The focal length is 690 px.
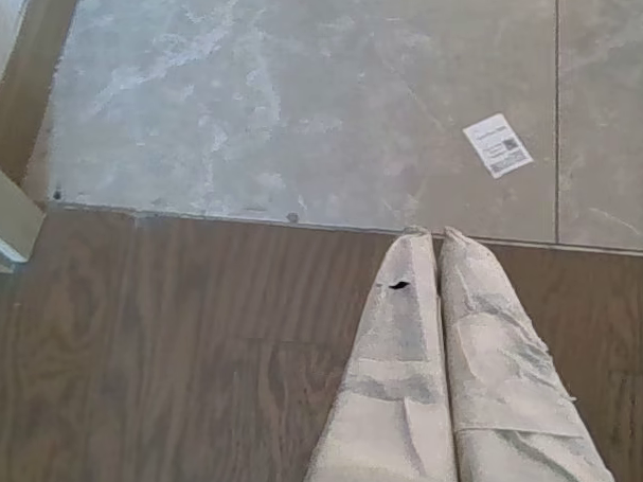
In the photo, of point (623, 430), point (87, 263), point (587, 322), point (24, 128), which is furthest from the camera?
point (24, 128)

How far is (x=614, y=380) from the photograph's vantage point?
679mm

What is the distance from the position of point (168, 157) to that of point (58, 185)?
0.128m

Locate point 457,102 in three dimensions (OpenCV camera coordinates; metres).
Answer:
(0.163, -0.164, 0.829)

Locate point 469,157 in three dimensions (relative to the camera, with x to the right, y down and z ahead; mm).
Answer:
(172, -95, 798)

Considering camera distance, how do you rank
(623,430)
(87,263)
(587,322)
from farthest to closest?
(87,263) → (587,322) → (623,430)

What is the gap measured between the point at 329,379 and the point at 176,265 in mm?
212

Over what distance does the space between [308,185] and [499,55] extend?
0.292 metres

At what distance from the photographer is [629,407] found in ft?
2.189

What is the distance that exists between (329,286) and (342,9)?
1.246 feet

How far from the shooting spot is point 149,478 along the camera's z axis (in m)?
0.668

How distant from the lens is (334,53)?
87.2cm

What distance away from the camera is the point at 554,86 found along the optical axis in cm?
82.9

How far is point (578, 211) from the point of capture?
0.758m

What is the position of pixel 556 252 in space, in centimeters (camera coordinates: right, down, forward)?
(25.8, 1.4, 74.0)

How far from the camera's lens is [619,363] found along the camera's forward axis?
2.250ft

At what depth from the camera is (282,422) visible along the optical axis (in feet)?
2.240

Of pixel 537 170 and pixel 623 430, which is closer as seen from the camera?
pixel 623 430

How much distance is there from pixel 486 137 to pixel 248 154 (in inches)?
11.00

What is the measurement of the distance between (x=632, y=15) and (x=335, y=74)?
0.386 metres

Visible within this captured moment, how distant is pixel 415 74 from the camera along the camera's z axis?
0.851m

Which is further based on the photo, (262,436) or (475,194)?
(475,194)

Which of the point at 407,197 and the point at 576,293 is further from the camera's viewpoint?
the point at 407,197
